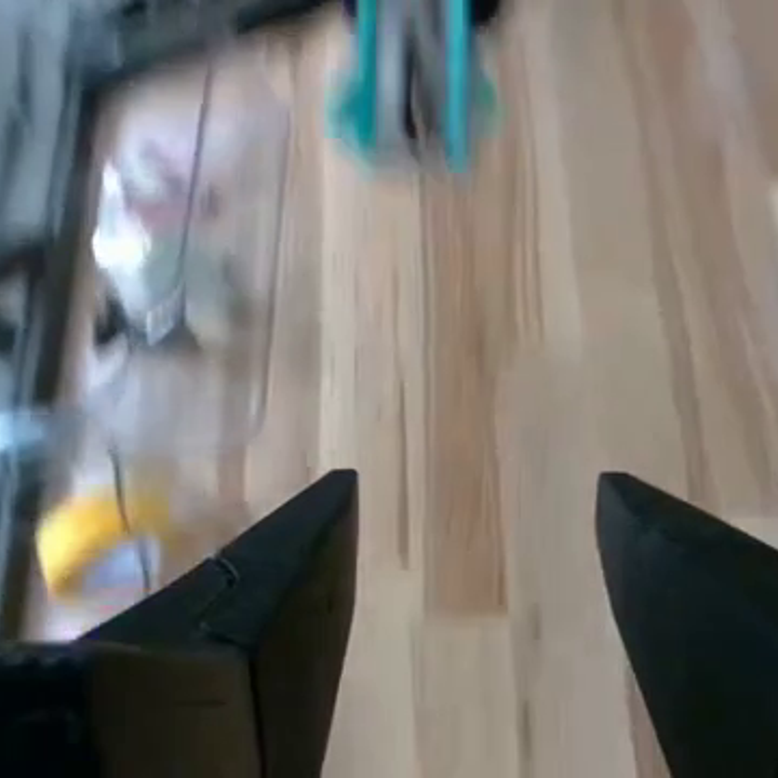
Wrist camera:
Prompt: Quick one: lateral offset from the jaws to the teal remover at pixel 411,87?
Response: Maybe 0.4 inches to the left.

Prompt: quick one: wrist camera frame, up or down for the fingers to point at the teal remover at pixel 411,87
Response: Direction: up.

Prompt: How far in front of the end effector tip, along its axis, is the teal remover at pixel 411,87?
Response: Around 2.4 inches forward.

